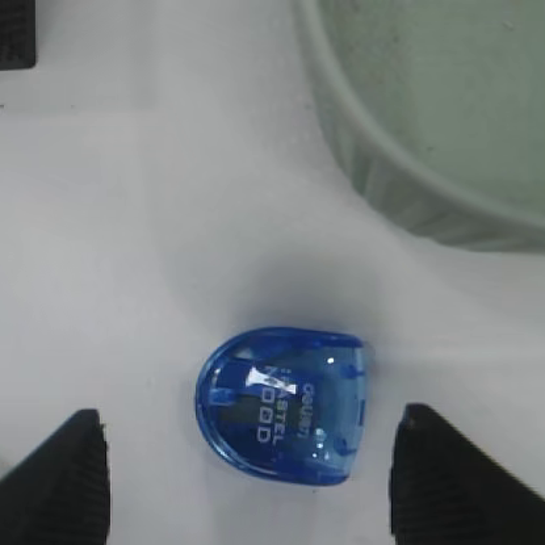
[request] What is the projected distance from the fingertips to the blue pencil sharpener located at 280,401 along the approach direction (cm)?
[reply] 2.7
